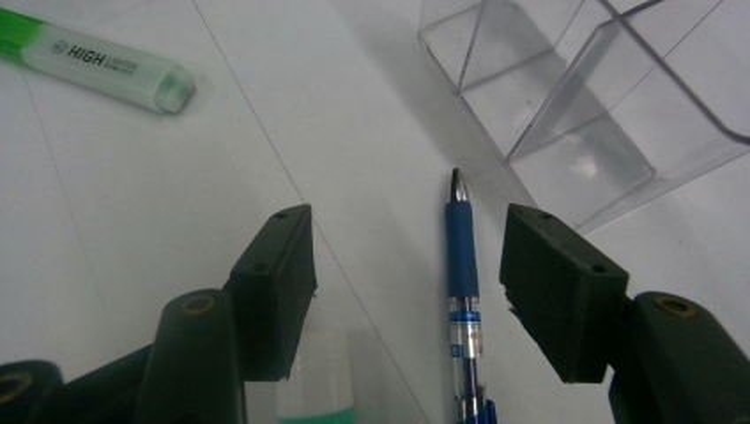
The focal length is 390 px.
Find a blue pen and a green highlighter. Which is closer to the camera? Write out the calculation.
Blue pen: pixel (460, 265), depth ≈ 14.9 cm
Green highlighter: pixel (96, 59), depth ≈ 17.8 cm
Comparison: 14.9 < 17.8
Answer: blue pen
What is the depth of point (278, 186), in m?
0.17
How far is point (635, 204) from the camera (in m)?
0.17
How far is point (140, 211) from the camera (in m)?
0.17
